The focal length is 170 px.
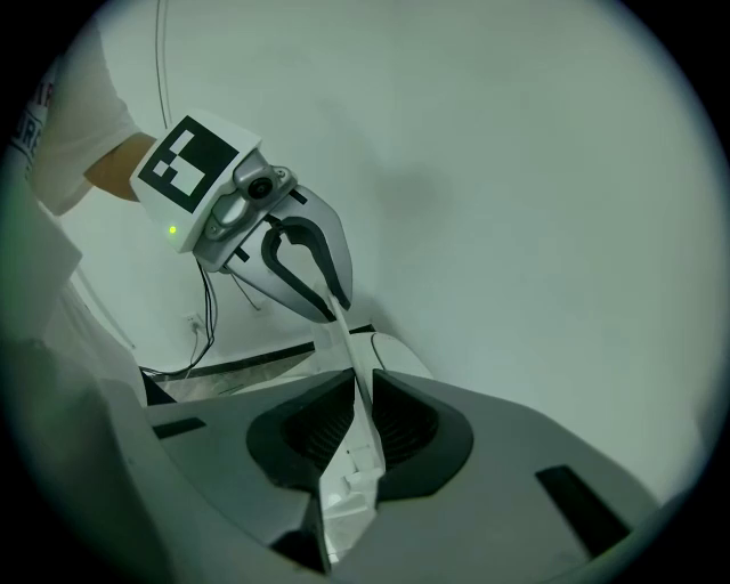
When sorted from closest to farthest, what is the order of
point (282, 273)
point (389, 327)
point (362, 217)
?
point (282, 273)
point (362, 217)
point (389, 327)

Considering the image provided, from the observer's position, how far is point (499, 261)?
1.042 feet

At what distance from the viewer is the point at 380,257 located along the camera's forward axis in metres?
0.745

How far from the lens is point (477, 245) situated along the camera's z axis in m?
0.357

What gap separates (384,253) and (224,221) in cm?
64.4

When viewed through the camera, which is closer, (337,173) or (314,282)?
(337,173)

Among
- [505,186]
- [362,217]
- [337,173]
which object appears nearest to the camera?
[505,186]

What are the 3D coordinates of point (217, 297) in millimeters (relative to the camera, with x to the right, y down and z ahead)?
(-599, 29, 557)

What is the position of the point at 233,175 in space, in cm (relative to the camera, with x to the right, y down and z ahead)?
(-9.3, -8.0, 8.8)

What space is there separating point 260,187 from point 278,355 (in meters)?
0.985

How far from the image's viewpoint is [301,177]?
1.491ft

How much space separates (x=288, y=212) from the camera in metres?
0.125

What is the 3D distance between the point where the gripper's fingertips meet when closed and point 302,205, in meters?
0.131

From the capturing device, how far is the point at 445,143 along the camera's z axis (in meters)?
0.329

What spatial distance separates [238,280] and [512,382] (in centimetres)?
91.6

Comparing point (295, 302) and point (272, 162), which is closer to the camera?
point (295, 302)

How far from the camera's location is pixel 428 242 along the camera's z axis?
0.495 meters

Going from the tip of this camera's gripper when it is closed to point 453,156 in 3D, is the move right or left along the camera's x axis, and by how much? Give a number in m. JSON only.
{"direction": "right", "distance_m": 0.213}

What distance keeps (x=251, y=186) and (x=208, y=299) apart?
2.402 ft

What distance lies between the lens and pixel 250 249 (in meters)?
0.119

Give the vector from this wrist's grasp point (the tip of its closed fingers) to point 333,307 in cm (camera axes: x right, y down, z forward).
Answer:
(-2.2, -3.8, 3.9)

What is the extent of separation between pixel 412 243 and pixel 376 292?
0.362 m

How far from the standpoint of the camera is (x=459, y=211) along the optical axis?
0.372m

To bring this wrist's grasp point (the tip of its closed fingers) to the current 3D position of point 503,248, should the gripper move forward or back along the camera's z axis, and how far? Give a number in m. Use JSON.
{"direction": "forward", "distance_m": 0.193}

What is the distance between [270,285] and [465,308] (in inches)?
18.18

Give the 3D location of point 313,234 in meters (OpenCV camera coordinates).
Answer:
(-0.046, -0.047, 0.138)

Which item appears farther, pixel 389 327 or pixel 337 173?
pixel 389 327
